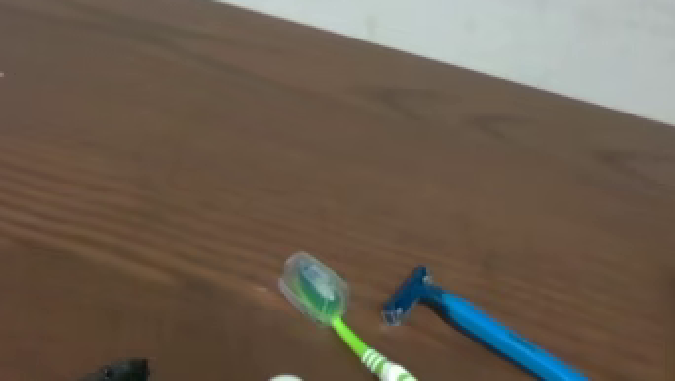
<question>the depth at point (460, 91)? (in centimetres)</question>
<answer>approx. 56.3cm</answer>
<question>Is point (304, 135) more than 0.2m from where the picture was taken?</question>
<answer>yes</answer>
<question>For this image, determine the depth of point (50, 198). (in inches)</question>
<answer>approx. 14.5in</answer>
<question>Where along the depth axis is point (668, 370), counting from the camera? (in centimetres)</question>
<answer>approx. 33.1cm</answer>
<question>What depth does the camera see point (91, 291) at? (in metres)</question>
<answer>approx. 0.322m</answer>
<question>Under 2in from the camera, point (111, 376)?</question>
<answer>no</answer>
